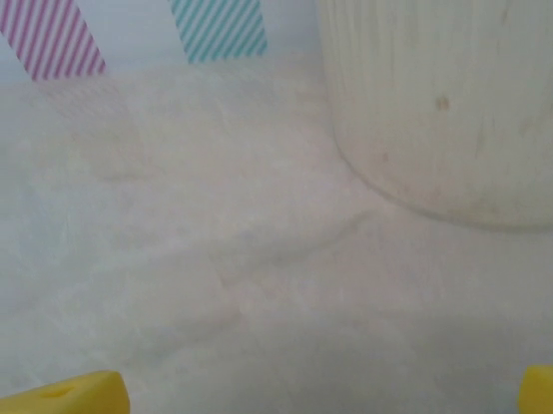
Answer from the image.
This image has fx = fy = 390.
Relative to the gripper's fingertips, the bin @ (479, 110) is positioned 0.07 m right, 0.05 m up and 0.10 m forward.
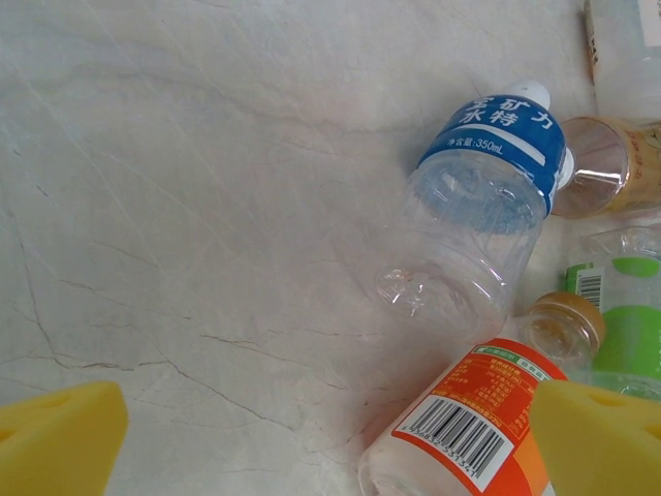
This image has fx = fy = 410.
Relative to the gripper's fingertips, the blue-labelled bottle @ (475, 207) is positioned 0.06 m right, 0.01 m up and 0.10 m forward.
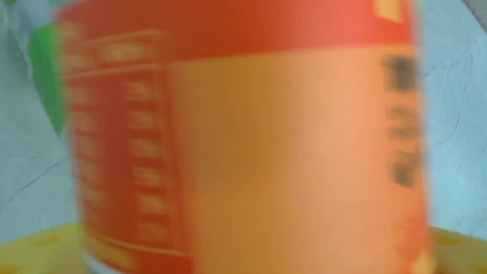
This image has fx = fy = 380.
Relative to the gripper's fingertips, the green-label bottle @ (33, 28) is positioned 0.09 m left, 0.03 m up and 0.10 m forward.
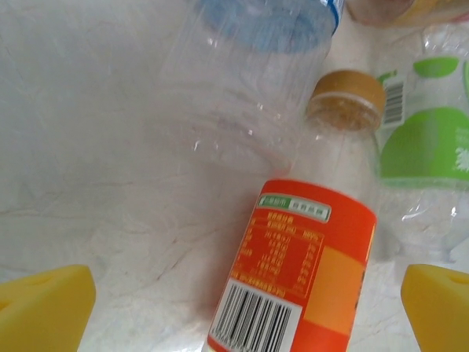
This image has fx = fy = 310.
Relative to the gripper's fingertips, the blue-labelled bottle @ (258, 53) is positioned 0.00 m right, 0.06 m up and 0.06 m forward.
